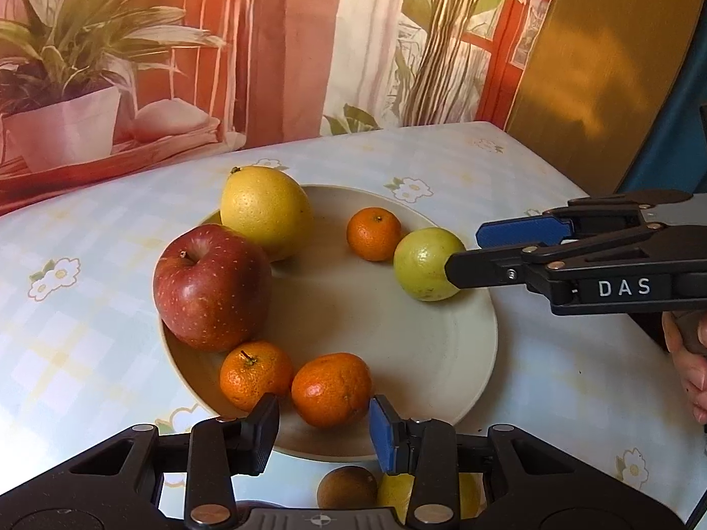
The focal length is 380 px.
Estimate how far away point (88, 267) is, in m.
0.232
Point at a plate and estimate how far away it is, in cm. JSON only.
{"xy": [429, 355], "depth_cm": 21.6}
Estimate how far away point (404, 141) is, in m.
0.398
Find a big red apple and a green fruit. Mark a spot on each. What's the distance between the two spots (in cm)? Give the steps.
Big red apple: pixel (212, 275), depth ≈ 16.0 cm
Green fruit: pixel (423, 252), depth ≈ 21.3 cm
Difference across the image ≈ 10.8 cm
Depth difference = 21.3 - 16.0 = 5.3 cm
Distance = sqrt(difference across the image^2 + depth difference^2) = sqrt(10.8^2 + 5.3^2) = 12.0 cm
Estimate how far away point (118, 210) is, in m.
0.273
